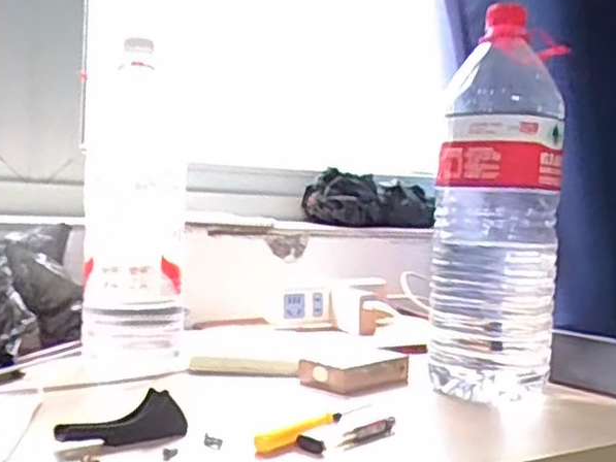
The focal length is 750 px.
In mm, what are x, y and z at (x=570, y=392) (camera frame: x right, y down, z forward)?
(222, 137, 634)

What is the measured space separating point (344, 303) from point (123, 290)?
332 mm

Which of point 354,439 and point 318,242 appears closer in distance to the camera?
point 354,439

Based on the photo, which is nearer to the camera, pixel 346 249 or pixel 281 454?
pixel 281 454

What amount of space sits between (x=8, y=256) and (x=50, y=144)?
0.321m

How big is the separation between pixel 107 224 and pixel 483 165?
32.7 cm

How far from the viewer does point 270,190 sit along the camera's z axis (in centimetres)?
110.6

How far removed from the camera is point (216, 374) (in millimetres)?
680

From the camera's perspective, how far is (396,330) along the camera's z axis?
891 millimetres

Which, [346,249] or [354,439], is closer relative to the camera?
[354,439]

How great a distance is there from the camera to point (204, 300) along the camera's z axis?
0.935 metres

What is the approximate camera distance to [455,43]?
1.033 m

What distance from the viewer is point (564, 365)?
2.212ft

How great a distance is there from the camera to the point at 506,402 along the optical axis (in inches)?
24.24

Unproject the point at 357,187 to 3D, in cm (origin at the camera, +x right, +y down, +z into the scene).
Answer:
(7.1, -6.3, 107.3)

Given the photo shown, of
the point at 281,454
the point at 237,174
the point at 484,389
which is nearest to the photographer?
the point at 281,454

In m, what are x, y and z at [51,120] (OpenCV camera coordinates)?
(-0.336, -0.145, 0.980)

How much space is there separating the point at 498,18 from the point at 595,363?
12.18 inches

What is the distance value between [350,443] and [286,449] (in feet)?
0.146

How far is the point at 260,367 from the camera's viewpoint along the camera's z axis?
0.687 m

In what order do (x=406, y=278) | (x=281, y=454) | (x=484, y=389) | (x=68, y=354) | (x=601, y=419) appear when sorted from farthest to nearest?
(x=406, y=278) > (x=68, y=354) > (x=484, y=389) > (x=601, y=419) > (x=281, y=454)

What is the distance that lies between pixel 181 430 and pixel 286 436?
7.5 centimetres

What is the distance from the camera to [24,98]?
0.965m
